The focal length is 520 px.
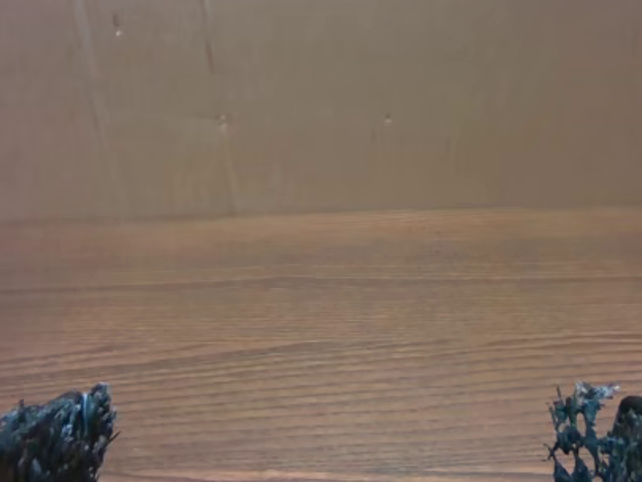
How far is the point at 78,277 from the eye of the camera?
21.40 inches

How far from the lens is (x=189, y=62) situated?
1.905ft

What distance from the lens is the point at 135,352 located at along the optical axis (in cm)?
42.2

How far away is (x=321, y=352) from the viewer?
1.314ft

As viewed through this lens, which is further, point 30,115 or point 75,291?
point 30,115

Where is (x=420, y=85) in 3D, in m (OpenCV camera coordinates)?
(0.111, -0.173, 0.564)

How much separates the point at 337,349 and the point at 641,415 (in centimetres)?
32.6

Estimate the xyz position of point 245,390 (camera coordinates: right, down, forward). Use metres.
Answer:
(-0.052, 0.105, 0.371)

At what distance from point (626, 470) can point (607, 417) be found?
10.62 inches

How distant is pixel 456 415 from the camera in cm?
32.9

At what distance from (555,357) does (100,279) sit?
429mm

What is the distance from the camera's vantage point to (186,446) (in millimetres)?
331

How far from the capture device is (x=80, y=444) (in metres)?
0.09

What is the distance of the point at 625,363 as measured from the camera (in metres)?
0.35

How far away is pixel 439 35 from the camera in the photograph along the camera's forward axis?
539mm

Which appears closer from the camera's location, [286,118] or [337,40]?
[337,40]

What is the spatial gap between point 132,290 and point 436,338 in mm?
292

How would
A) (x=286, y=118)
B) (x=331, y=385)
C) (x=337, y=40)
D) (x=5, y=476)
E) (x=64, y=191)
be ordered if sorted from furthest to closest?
(x=64, y=191) → (x=286, y=118) → (x=337, y=40) → (x=331, y=385) → (x=5, y=476)

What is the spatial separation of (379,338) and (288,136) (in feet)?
0.95

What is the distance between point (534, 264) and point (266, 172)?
324 mm

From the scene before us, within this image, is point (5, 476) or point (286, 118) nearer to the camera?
point (5, 476)

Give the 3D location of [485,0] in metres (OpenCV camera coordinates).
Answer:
(0.172, -0.250, 0.519)

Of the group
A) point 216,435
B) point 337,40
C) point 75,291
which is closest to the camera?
point 216,435
